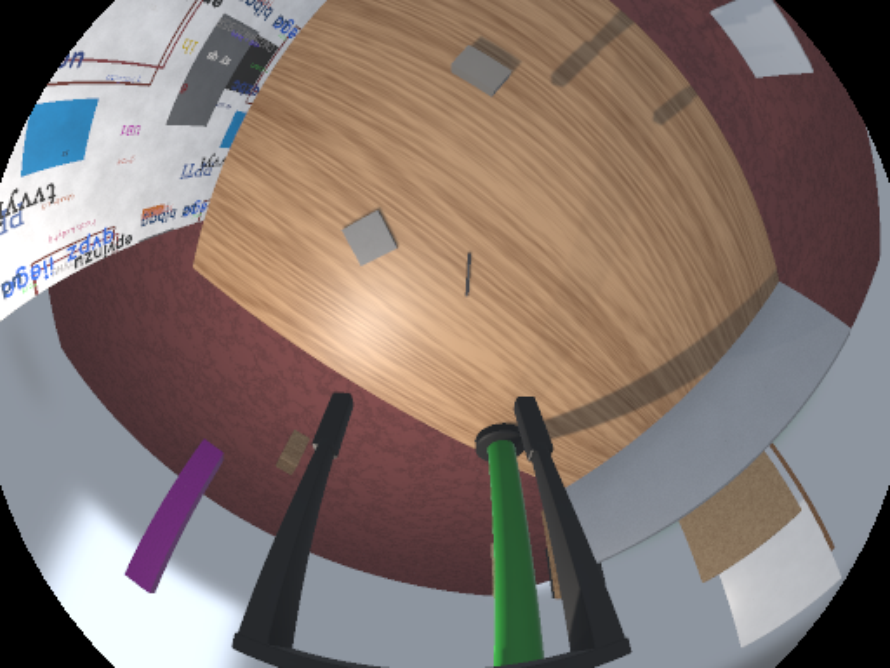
Query: Q: in the tool frame, how should the end effector translate to align with the tile located at (369, 239)?
Result: Move the gripper 80 millimetres left and 40 millimetres up.
Query: How far forward of the tool tip is the tile located at (369, 239), along the tool axis?
Result: 233 millimetres more.
Query: In gripper-forward terms, how far away is the block located at (480, 70) from the tips?
Result: The block located at (480, 70): 206 millimetres.
Query: What is the depth gap between the gripper fingertips and the spot at pixel (614, 364), along the approach direction only?
Result: 219 millimetres forward.
Query: Should the hand be moved left or right to match up with the block located at (480, 70)?
Result: Looks like right.
Query: How far must the end effector travel sideways and vertically to aim directly at the spot at pixel (244, 162)?
Result: About 256 millimetres left and 165 millimetres up.
Query: how far do the fingers have to go forward to get to the spot at pixel (468, 394)
Result: Approximately 231 millimetres.
